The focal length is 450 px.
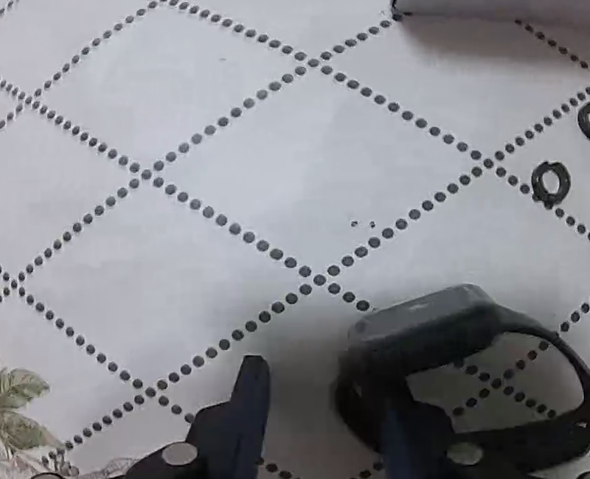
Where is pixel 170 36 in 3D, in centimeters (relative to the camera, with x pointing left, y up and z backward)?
(4.3, 7.0, -14.1)

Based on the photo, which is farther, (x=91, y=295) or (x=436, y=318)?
(x=91, y=295)

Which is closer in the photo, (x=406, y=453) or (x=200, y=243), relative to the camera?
(x=406, y=453)

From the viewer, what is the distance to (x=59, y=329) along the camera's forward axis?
134 mm

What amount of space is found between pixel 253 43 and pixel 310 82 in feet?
0.080

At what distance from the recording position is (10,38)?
5.80 inches

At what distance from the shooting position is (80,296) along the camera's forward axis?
0.441 feet

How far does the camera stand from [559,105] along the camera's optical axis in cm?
13.0

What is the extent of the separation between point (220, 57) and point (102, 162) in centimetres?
5.2

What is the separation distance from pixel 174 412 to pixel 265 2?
13.8 centimetres

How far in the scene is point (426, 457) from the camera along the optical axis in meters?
0.078

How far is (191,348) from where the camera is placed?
131 millimetres

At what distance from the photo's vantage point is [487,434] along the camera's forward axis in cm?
12.0

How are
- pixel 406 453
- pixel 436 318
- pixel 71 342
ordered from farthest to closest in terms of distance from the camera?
1. pixel 71 342
2. pixel 436 318
3. pixel 406 453

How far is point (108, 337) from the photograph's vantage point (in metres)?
0.133

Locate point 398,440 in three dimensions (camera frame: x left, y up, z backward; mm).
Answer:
(-21, -41, -85)

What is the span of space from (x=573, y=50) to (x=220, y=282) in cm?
14.8

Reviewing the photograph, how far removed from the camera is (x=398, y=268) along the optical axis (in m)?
0.129

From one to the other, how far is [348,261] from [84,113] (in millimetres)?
102

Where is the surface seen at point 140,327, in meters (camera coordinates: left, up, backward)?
(0.048, -0.027, -0.132)

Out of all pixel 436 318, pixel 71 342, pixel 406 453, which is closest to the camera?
pixel 406 453

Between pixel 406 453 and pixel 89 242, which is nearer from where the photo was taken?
pixel 406 453

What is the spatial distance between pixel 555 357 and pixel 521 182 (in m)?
0.057
